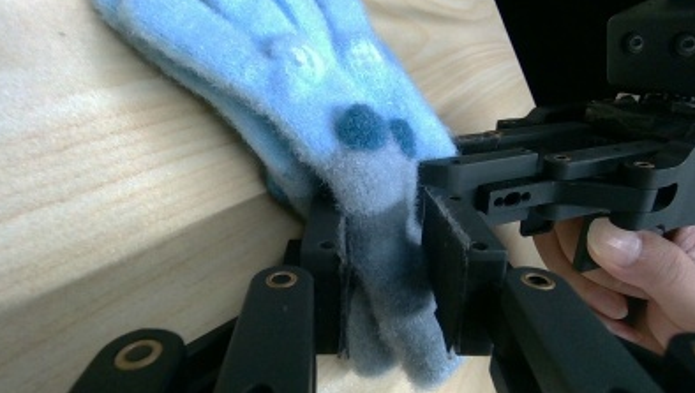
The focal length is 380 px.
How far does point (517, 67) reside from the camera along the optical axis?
1.206 ft

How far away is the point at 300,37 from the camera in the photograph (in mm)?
90

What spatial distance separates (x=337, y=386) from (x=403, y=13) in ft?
0.60

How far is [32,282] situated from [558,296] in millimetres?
87

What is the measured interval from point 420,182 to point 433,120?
0.02m

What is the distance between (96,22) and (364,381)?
0.374 ft

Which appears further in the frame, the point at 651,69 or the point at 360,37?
the point at 651,69

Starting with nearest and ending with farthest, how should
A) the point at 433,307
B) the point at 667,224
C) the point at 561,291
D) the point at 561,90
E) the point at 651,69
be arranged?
the point at 561,291 < the point at 433,307 < the point at 667,224 < the point at 651,69 < the point at 561,90

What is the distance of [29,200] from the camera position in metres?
0.07

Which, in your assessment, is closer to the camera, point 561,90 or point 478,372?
point 478,372

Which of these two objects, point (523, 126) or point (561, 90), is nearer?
point (523, 126)

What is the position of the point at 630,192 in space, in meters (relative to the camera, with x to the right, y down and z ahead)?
(0.086, -0.001, 0.114)

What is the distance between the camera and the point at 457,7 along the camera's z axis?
27.5 cm

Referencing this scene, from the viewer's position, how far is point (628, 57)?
161 millimetres

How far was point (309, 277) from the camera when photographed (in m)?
0.07

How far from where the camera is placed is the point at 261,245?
9.9cm

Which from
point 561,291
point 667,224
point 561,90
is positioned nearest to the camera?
point 561,291

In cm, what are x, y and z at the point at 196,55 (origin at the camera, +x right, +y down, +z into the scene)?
(-2.9, -2.7, 7.3)

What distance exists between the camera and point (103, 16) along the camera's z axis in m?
0.08

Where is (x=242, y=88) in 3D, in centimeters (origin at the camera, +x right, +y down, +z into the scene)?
(-2.1, -2.2, 7.7)

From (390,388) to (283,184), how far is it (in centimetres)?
7.4

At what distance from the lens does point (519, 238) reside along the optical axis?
24.4cm

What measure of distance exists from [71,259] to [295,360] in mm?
48
